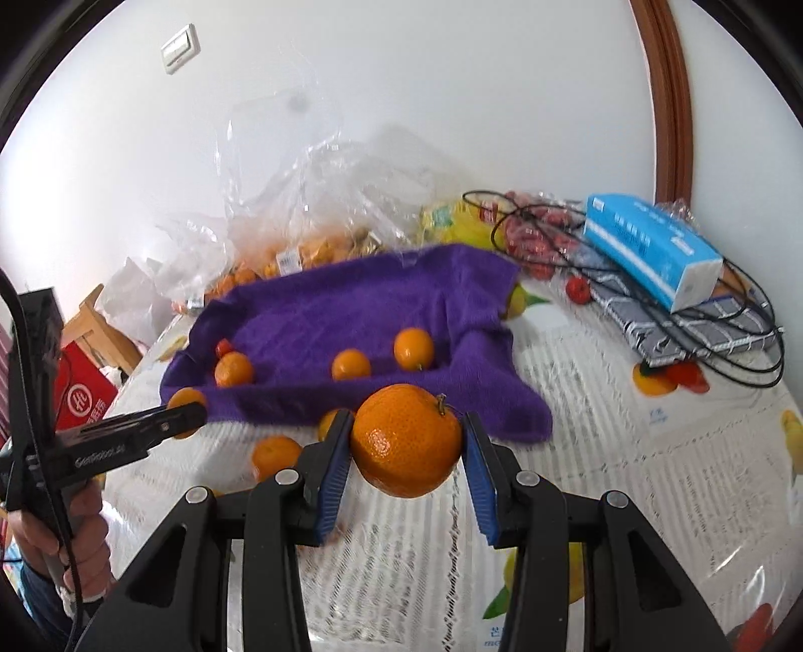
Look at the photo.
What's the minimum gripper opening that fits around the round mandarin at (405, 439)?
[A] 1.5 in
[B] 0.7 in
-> A
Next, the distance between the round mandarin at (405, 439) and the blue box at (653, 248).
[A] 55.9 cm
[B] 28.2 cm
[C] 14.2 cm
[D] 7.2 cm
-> B
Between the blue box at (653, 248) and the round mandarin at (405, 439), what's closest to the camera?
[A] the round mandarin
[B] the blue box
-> A
